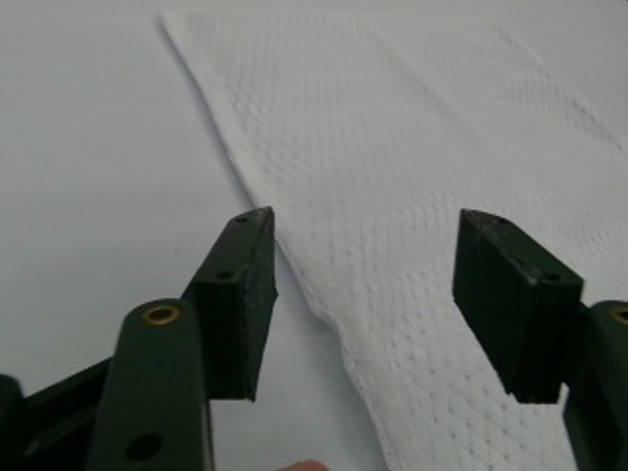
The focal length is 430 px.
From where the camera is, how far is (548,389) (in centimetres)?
7.7

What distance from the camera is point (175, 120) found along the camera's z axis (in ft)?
0.640

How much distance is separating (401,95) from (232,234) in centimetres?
19.3

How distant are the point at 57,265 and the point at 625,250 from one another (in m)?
0.265

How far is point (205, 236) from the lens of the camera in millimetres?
165

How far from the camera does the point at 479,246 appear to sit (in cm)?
9.1

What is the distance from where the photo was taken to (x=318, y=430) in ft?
0.441

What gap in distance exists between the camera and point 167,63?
216 millimetres

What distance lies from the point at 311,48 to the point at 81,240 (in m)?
0.174

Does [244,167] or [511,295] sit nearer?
[511,295]

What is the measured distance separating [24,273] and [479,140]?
0.229m

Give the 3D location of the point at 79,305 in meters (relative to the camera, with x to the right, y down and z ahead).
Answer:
(-0.076, 0.023, 0.140)

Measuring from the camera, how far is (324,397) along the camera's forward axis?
0.140m

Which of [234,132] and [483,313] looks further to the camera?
[234,132]

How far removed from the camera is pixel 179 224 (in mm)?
164

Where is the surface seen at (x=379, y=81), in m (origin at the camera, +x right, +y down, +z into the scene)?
(0.039, -0.092, 0.254)

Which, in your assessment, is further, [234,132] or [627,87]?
[627,87]
